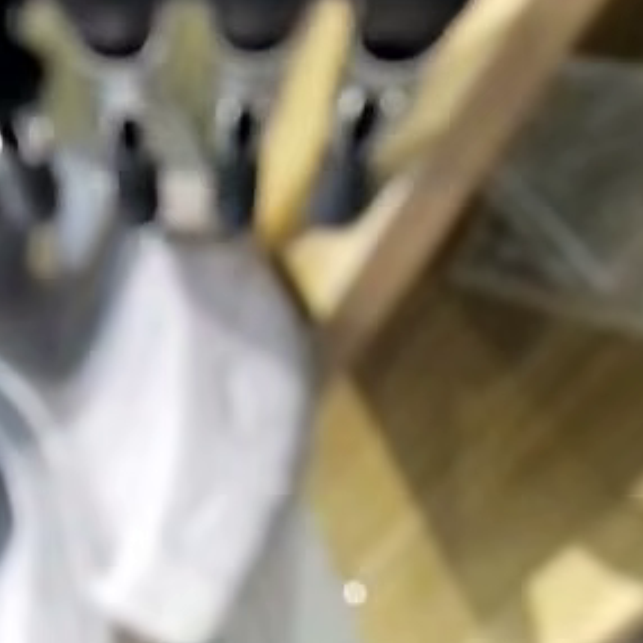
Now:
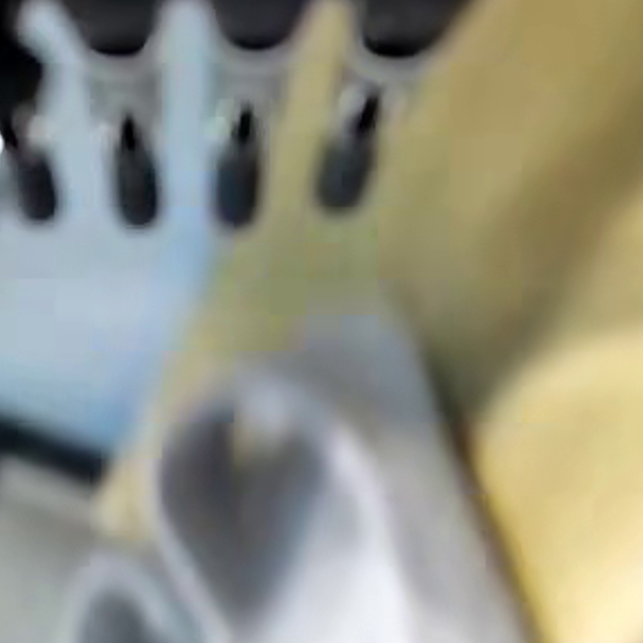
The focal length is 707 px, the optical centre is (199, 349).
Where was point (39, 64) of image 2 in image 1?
on the gripper
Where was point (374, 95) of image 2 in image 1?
on the gripper
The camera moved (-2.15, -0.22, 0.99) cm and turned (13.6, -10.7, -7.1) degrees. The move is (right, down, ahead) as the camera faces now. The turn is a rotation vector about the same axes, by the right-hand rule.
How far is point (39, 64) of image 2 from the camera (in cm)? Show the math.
Match in image 1: it moves with the camera, so can't triangulate
Depth ≈ 6.5 cm
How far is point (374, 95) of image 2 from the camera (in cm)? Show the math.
Match in image 1: it moves with the camera, so can't triangulate
Depth ≈ 9.9 cm
